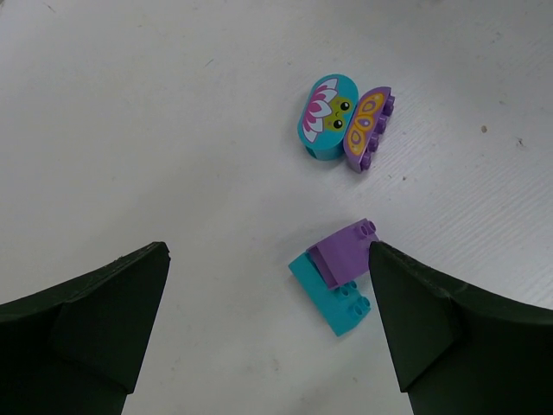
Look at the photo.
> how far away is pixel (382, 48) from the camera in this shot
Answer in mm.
Approximately 289 millimetres.
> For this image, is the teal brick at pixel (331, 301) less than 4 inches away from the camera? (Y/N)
N.
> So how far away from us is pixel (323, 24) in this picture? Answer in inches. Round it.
About 12 inches.
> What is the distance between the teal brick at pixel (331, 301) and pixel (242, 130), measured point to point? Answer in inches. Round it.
Just about 7 inches.
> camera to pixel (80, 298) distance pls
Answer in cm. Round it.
It's roughly 9 centimetres from the lens.
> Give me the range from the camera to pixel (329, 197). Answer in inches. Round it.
11 inches or so.
